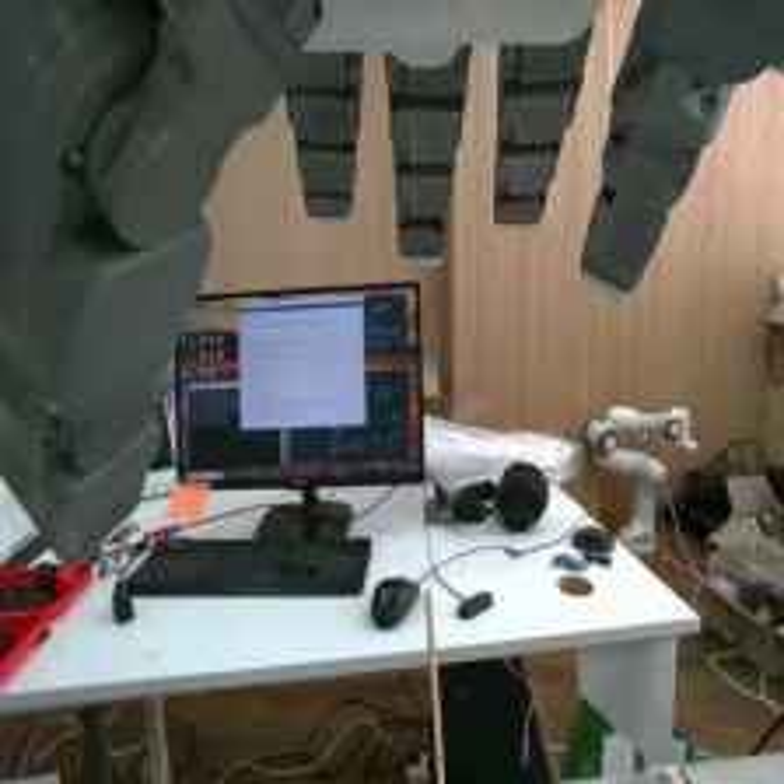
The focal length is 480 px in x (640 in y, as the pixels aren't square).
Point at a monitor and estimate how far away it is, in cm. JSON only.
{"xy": [302, 386], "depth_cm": 101.4}
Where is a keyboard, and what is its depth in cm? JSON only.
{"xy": [250, 565], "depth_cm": 88.2}
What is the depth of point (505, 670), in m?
1.091
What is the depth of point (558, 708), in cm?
165.4
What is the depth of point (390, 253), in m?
2.555
